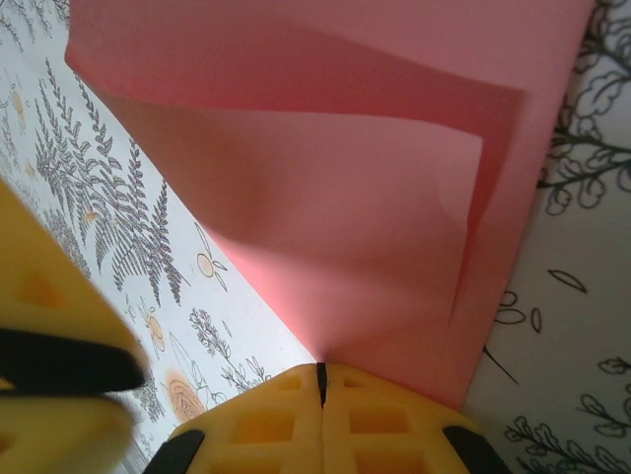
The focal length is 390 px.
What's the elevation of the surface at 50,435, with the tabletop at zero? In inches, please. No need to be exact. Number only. 2
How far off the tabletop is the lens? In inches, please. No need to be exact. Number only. 2
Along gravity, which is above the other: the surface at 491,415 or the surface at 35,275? surface at 35,275
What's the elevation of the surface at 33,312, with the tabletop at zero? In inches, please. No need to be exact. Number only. 2
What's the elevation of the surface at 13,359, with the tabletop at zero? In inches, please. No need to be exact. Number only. 2
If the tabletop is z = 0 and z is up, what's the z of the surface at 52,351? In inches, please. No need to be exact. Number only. 2
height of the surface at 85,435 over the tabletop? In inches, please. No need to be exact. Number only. 2
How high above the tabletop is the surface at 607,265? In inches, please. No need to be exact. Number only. 0
